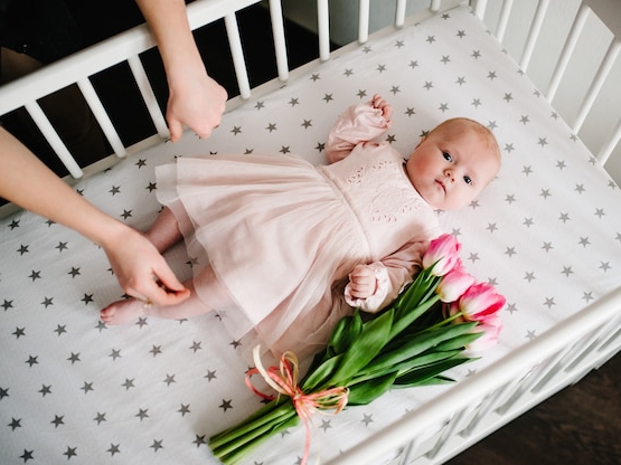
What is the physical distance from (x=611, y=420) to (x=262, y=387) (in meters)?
0.93

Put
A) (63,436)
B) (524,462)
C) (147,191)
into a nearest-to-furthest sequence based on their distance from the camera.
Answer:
1. (63,436)
2. (147,191)
3. (524,462)

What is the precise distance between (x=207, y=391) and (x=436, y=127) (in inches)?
25.2

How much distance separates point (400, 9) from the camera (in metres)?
1.24

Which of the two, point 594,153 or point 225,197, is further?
point 594,153

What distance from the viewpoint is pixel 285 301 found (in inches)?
40.4

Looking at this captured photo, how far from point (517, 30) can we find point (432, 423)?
106cm

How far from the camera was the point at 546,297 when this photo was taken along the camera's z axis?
3.49 ft

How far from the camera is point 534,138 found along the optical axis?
3.90 feet

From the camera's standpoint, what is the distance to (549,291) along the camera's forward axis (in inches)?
42.1

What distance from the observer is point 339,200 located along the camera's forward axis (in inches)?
43.0

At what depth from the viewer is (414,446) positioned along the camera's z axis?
0.86m

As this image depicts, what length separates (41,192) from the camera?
0.79 meters

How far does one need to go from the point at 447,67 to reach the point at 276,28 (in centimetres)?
38

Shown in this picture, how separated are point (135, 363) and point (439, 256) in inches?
21.6

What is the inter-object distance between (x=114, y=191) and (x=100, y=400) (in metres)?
0.40

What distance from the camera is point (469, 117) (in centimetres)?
120

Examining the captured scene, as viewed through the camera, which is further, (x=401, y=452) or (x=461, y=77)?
(x=461, y=77)

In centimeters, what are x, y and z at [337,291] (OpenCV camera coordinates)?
(5, 11, 107)

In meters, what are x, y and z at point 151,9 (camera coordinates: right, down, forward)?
(-0.24, -0.34, 0.90)

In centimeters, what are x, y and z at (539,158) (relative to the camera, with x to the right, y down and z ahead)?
(46, -15, 117)

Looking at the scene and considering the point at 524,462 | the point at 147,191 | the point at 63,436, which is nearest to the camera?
the point at 63,436

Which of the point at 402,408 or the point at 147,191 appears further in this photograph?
the point at 147,191
